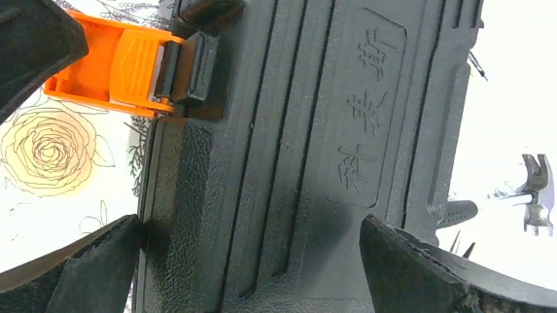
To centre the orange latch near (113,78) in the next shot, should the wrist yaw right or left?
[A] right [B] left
[B]
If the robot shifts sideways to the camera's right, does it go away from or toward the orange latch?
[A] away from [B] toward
[A]
